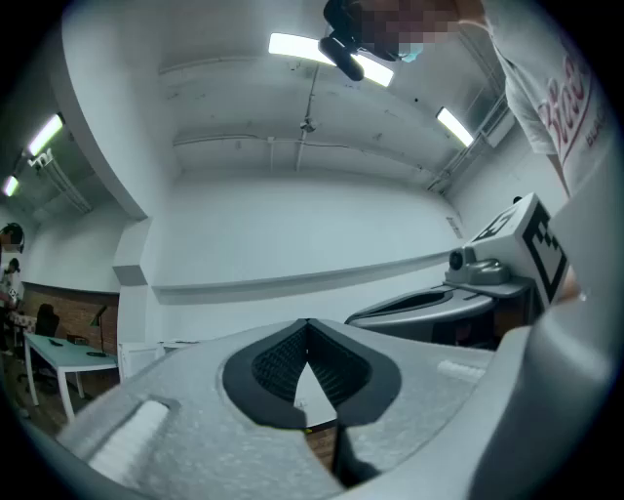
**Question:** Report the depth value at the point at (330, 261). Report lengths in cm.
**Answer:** Around 145.0cm.

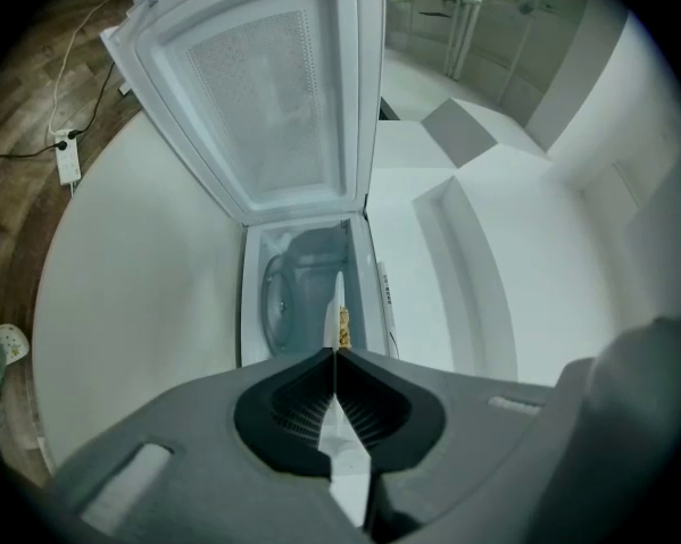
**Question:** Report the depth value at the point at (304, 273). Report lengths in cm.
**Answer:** Around 56.3cm.

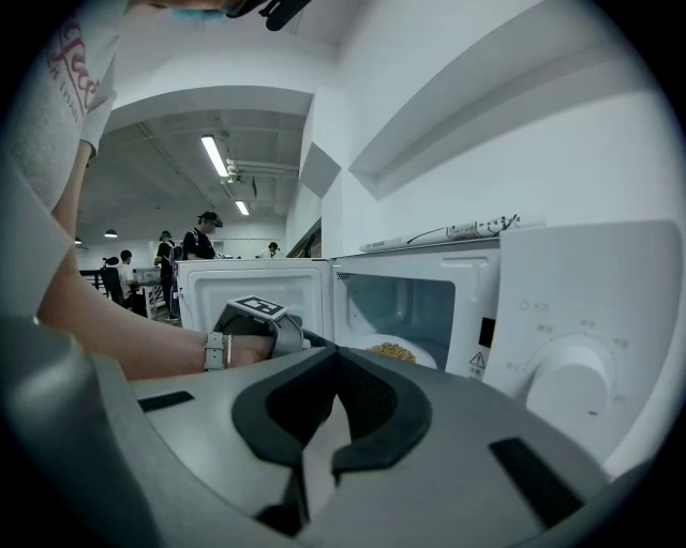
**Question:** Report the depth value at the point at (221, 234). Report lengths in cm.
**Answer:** Around 443.1cm.

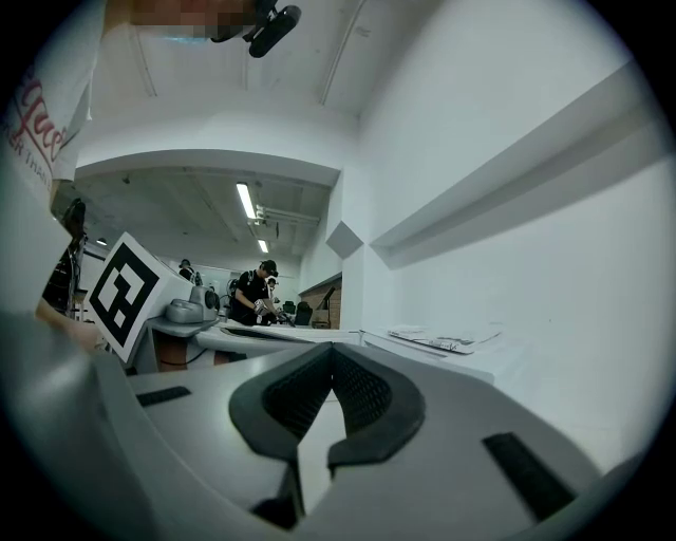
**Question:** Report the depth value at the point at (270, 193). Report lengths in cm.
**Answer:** Around 306.9cm.

